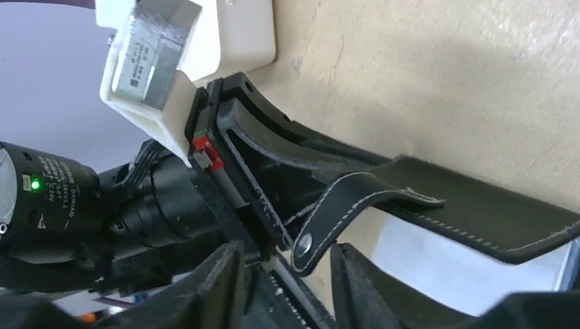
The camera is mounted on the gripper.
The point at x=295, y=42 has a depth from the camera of 13.5 inches.
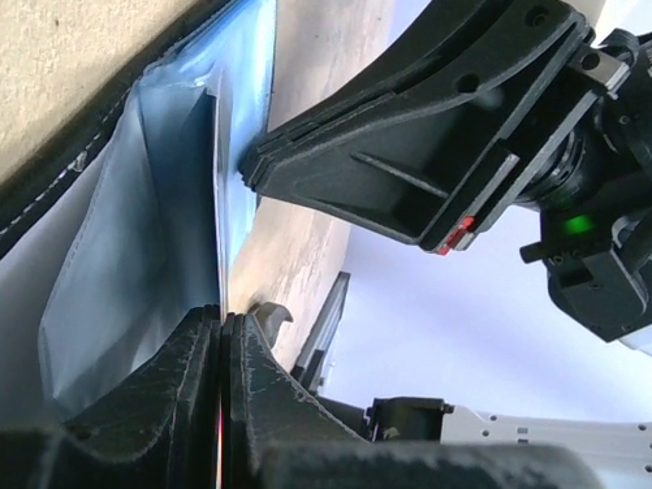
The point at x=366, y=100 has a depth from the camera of 7.9 inches.
